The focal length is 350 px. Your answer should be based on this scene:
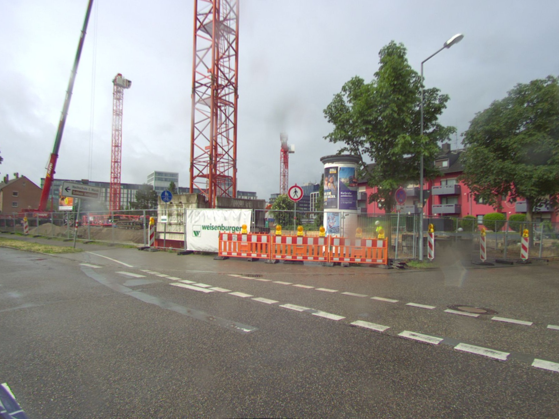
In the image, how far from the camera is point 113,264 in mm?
12214

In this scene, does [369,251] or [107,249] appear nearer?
[369,251]

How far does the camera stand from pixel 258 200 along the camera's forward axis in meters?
20.4

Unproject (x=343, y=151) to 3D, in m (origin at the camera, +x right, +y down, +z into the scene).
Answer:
(2.93, -2.60, 16.11)

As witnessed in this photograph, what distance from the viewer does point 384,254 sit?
15356 millimetres

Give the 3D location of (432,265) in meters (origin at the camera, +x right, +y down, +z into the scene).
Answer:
(5.95, 2.14, 13.87)

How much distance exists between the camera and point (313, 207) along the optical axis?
5457cm

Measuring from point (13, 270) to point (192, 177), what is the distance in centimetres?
1194

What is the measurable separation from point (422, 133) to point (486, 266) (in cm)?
617

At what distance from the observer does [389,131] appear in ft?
45.0

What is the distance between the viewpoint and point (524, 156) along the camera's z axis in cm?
2008

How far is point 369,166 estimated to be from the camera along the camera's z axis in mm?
16304

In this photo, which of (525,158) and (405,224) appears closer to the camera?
(405,224)

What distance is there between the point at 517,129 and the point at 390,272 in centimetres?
1570

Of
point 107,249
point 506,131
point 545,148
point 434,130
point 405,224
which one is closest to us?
point 405,224

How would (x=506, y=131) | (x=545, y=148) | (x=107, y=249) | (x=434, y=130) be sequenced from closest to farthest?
(x=434, y=130) < (x=107, y=249) < (x=545, y=148) < (x=506, y=131)

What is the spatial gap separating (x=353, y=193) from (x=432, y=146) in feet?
11.6

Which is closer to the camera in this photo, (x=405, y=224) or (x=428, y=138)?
(x=428, y=138)

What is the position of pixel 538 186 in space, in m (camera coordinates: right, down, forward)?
(13.65, -1.15, 19.03)

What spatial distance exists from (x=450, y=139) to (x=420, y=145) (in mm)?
1992

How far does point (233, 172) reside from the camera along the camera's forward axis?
21.2 meters

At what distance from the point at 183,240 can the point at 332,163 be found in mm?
9203

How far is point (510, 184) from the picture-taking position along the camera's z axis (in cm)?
2137
